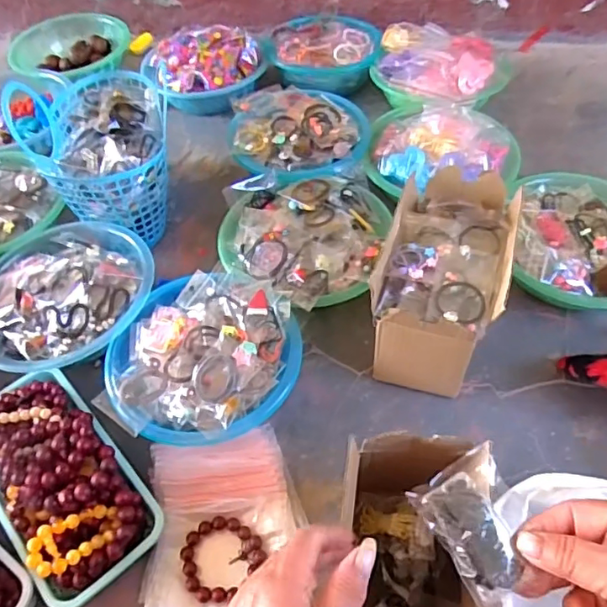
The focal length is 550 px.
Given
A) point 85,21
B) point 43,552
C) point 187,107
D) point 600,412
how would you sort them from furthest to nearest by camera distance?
point 85,21, point 187,107, point 600,412, point 43,552

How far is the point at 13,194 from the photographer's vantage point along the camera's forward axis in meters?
0.827

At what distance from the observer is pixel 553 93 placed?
1074 mm

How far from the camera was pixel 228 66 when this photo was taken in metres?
0.998

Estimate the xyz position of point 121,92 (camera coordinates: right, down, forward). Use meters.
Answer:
(-0.285, -0.331, 0.859)

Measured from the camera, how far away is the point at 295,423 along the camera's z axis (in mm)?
667

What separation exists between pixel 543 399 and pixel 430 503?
0.402 m

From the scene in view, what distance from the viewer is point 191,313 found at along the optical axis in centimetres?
66.2

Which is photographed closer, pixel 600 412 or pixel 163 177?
pixel 600 412

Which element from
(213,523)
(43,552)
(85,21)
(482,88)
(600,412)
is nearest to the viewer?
(43,552)

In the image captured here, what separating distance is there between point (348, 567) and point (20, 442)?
416 mm

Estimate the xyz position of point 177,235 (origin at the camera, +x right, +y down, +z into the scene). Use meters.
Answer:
(-0.198, -0.107, 0.864)

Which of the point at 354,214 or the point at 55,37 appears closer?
the point at 354,214

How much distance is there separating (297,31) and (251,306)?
2.186 feet

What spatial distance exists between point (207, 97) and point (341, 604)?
908 millimetres

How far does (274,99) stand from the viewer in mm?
933

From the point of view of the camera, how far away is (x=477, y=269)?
1.899ft

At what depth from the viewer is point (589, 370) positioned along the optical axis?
0.613 metres

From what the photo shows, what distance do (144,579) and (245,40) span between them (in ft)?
2.995

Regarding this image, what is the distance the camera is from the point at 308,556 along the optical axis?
316 millimetres

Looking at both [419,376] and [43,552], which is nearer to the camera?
[43,552]

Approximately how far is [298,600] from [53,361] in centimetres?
47.6

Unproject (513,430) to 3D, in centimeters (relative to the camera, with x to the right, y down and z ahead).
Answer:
(24.8, 15.0, 64.8)
